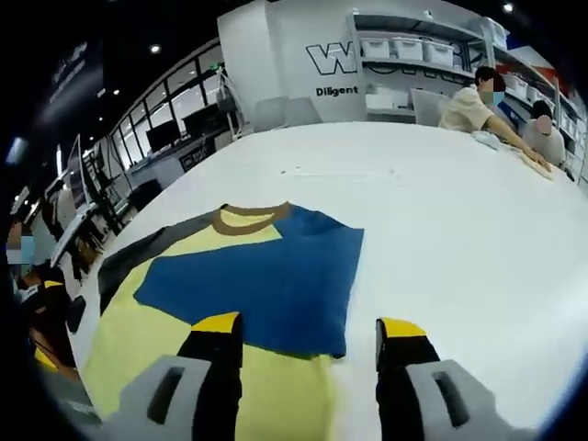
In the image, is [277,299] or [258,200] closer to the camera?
[277,299]

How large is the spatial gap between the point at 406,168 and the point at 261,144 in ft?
1.82

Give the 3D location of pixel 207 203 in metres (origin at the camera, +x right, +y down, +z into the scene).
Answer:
(-0.208, -0.057, 0.371)

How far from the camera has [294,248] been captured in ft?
0.72

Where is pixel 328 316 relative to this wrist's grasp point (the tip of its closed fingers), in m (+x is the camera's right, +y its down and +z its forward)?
(0.008, 0.017, 0.023)

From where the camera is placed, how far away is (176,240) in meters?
0.28

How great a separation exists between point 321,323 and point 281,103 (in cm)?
208.5

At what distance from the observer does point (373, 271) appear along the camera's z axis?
7.22 inches

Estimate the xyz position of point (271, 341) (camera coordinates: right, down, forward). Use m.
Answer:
(-0.028, 0.093, 0.142)

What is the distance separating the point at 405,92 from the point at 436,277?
2.29 metres

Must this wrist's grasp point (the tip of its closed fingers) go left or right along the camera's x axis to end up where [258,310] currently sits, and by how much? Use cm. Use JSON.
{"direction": "left", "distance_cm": 5.5}

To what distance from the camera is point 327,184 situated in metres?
0.34

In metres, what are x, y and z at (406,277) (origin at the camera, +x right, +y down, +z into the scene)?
(0.100, 0.046, 0.169)

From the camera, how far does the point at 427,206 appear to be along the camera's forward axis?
0.805 ft

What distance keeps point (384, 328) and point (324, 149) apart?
1.633ft

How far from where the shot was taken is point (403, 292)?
0.516 feet

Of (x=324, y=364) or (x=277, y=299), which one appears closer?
(x=324, y=364)

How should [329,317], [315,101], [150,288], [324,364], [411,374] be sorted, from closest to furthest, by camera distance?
[411,374] → [324,364] → [329,317] → [150,288] → [315,101]

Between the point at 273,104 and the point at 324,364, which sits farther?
the point at 273,104

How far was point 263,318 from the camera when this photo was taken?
0.16m

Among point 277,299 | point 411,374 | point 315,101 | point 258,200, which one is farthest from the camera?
point 315,101

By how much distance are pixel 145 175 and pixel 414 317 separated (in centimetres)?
278.2

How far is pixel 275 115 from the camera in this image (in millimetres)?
1767

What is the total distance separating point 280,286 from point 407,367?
14.5cm

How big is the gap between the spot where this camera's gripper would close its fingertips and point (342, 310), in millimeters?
34

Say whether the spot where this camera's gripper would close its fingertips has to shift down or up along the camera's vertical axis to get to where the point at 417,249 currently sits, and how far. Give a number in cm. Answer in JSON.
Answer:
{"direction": "up", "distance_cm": 3.4}

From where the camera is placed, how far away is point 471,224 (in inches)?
7.81
